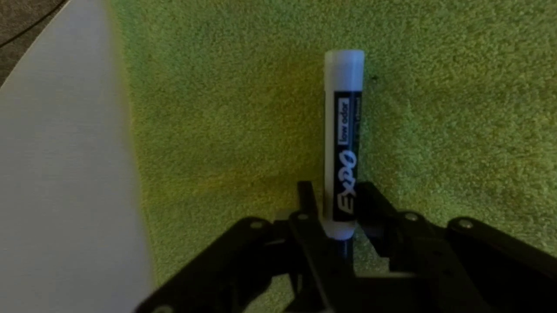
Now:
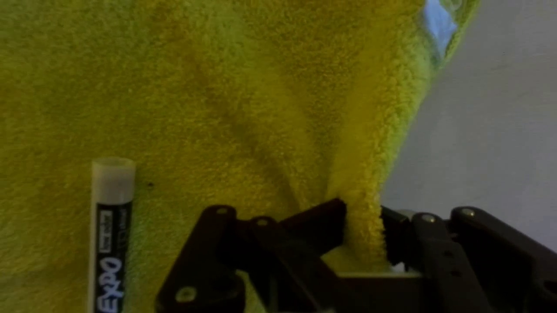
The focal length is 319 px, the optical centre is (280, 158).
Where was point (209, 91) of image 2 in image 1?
out of view
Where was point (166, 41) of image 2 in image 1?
out of view
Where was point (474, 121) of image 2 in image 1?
out of view
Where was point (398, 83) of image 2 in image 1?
out of view
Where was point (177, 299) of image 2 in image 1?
on the gripper
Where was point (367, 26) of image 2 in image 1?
out of view
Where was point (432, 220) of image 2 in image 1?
on the gripper
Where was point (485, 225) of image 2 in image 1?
on the gripper
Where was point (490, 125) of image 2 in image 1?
out of view
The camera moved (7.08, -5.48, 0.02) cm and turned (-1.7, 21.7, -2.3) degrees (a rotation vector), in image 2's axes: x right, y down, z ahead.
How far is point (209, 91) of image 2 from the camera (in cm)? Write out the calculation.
Same point in image 1: out of view, so can't triangulate
Estimated depth ≈ 15.6 cm
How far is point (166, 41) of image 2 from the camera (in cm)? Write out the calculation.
Same point in image 1: out of view, so can't triangulate
Estimated depth ≈ 15.1 cm
